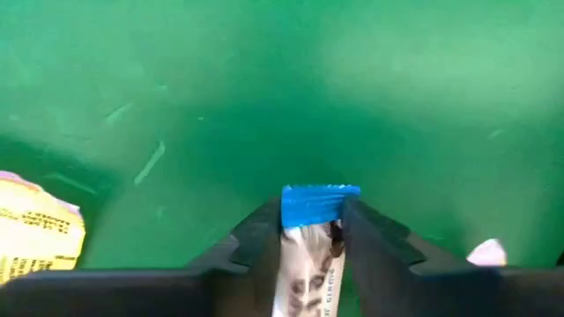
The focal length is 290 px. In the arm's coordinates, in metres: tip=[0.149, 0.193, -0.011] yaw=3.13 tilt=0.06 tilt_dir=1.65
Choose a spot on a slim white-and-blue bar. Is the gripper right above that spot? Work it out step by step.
Slim white-and-blue bar: pixel (310, 238)
Spot straight below the gripper: (313, 207)
Offset right in the picture: about -0.003 m
Offset up in the picture: about 0.001 m
Picture right, in the arm's axes = (cos(yaw), sin(yaw)) = (cos(3.13), sin(3.13)) = (-1.000, 0.012)
Picture up, in the arm's axes = (-sin(yaw), cos(yaw)) = (-0.012, -1.000)
Move = offset right * picture right + offset up * picture up = -0.003 * (-1.000, 0.012) + 0.001 * (-0.012, -1.000) = (0.003, -0.001) m
Goal = tip + move = (0.149, 0.193) + (0.003, -0.001) = (0.152, 0.192) m
Length of the move = sqrt(0.003^2 + (-0.001)^2) = 0.003 m
Lined up (within 0.02 m)? 0.003 < 0.02, so yes
